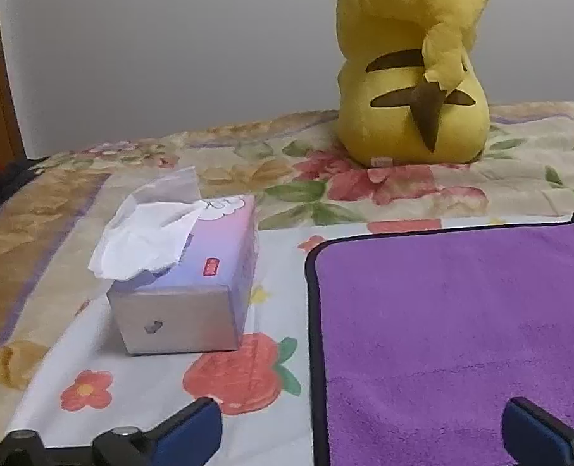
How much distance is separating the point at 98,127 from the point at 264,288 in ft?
5.137

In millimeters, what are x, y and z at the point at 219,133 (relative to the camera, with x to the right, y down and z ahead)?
(-140, -204, 944)

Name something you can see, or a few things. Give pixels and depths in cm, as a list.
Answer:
- yellow plush [410,47]: 62.6 cm
- tissue box [188,293]: 31.0 cm
- bed [43,236]: 56.3 cm
- purple towel [492,337]: 30.0 cm

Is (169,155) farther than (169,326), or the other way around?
(169,155)

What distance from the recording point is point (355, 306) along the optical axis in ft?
1.158

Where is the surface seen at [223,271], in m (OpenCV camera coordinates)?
(-0.043, 0.026, 0.320)

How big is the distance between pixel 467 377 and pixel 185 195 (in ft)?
0.906

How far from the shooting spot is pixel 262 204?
60.9cm

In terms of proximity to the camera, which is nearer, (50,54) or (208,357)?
(208,357)

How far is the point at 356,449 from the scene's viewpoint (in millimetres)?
233

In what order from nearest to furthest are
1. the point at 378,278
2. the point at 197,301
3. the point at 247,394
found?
1. the point at 247,394
2. the point at 197,301
3. the point at 378,278

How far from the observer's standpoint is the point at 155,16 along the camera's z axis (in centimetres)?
152.1

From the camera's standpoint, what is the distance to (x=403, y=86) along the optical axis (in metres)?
0.630

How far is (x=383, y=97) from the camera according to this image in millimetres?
646

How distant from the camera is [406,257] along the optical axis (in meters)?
0.409

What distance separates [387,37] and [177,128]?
1211mm

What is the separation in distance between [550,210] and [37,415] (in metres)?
0.572

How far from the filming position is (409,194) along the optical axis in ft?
1.927
